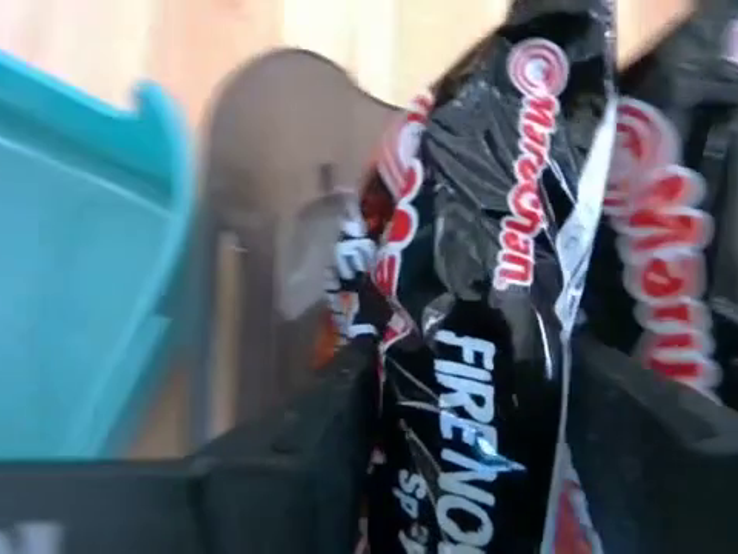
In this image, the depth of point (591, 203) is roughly 9 centimetres.
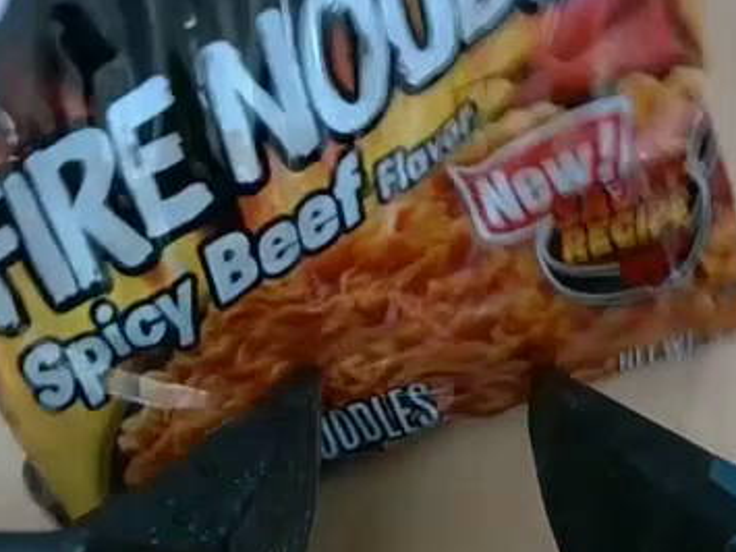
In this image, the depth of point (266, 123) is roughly 9 centimetres.
